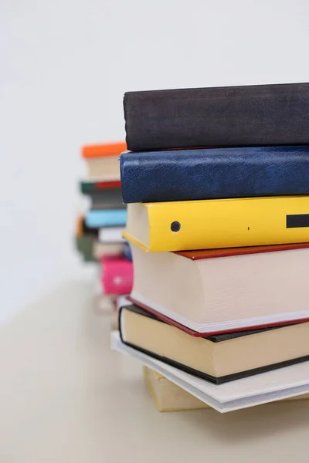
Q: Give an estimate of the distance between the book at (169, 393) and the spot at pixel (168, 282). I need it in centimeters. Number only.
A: 9.3
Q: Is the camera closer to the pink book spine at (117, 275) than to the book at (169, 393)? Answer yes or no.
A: No.
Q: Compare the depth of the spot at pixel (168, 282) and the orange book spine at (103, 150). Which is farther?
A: orange book spine at (103, 150)
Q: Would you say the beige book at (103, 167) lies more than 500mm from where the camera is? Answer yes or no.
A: Yes.
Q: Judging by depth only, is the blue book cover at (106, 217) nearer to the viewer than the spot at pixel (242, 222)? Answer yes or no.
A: No.
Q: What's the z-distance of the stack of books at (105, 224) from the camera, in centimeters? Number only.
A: 104.3
